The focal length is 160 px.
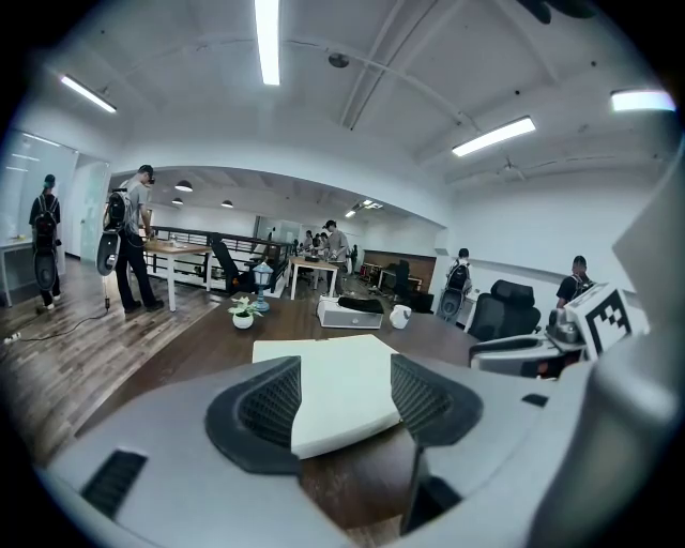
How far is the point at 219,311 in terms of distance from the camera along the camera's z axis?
493 mm

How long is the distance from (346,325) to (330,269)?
213.6cm

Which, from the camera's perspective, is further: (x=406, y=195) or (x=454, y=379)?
(x=406, y=195)

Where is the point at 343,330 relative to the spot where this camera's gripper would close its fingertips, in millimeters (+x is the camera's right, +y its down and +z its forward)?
(-14, 151, 479)

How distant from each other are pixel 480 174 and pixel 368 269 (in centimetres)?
388.0

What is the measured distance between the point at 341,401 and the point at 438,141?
3.727m

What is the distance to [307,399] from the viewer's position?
0.252 m

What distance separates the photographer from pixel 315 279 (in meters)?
3.758

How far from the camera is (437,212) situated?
121.76 inches

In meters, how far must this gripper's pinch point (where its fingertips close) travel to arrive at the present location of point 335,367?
0.262

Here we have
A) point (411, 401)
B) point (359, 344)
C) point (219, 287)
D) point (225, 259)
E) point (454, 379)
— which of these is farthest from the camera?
point (219, 287)

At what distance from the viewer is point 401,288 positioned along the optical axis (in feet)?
11.574

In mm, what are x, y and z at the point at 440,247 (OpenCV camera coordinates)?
(2206, -648, 3372)

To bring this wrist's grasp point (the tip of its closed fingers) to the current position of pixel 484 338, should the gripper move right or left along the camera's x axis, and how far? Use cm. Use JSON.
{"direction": "right", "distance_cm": 106.4}

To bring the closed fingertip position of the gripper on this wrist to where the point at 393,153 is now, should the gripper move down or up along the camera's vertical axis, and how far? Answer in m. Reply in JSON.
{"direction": "up", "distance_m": 2.499}

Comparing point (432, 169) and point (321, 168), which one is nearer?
point (321, 168)

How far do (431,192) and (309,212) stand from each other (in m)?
3.515

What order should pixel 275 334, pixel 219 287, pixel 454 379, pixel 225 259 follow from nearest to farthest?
pixel 454 379 < pixel 275 334 < pixel 225 259 < pixel 219 287

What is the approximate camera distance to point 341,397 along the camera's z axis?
0.273m

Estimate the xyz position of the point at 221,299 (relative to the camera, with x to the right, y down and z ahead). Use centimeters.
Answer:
(-190.0, 35.9, 211.9)

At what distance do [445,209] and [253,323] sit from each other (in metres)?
4.061

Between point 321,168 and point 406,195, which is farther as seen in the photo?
point 406,195

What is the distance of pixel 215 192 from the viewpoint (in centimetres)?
393.5

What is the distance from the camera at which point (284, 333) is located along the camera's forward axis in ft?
1.584

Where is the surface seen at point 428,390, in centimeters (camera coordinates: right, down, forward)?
(4.7, 6.4, 7.3)

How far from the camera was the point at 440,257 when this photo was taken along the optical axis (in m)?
3.486

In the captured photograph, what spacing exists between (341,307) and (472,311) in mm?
2775
